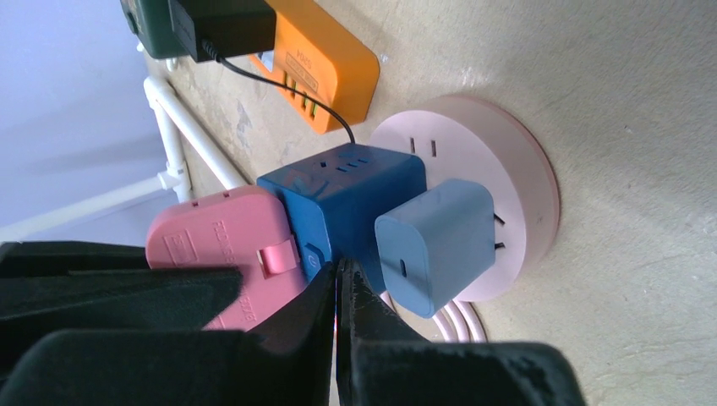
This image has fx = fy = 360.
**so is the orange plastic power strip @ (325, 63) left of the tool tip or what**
yes

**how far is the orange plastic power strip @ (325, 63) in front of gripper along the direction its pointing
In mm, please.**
105

